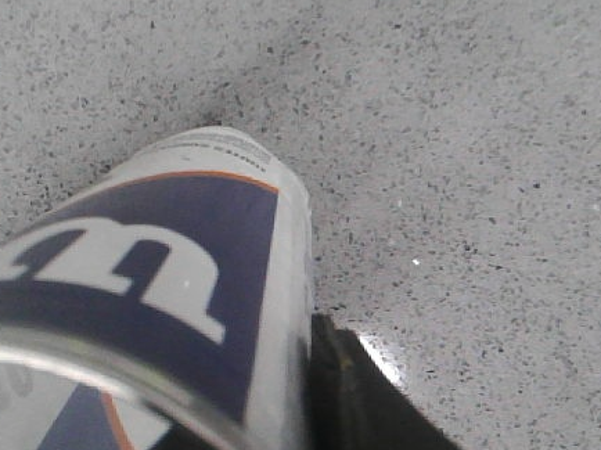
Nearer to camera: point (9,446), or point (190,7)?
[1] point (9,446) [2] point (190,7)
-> [1]
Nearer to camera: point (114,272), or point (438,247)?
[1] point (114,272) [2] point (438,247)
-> [1]
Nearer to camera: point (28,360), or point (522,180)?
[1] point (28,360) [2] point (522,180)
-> [1]
